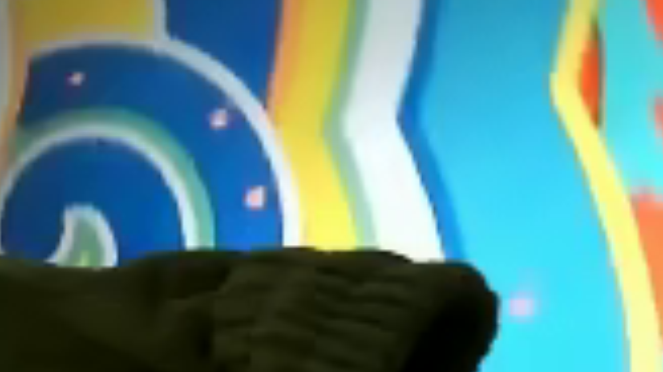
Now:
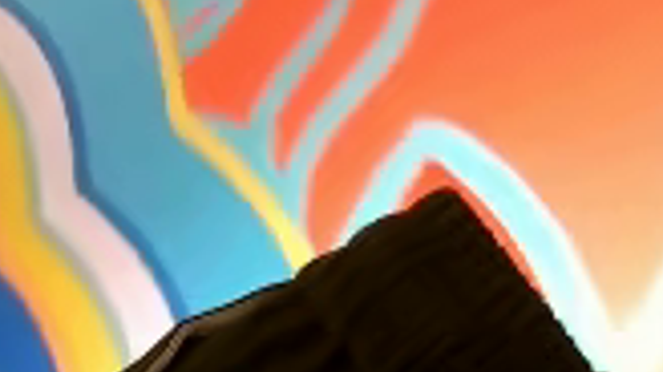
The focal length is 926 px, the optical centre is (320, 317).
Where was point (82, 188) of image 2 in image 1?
[403, 105]
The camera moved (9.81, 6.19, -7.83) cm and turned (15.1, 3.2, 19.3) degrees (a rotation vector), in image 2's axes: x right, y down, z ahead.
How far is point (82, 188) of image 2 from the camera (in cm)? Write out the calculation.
In image 1: (403, 105)
Lens distortion: small
Without the rotation = (403, 105) rotated by (-15.1, -3.2, -19.3) degrees = (318, 342)
Parallax in x = 318 − 82 = 236 px
Pixels from centre = 318 − 320 = -2 px
Depth = (focal length × move right − pixels from centre × move ahead) ÷ parallax = (926 × 9.81 − (-2) × (-7.83)) ÷ 236 = (9084.06 − 15.66) ÷ 236 = 9068.4 ÷ 236 = 38.4 cm
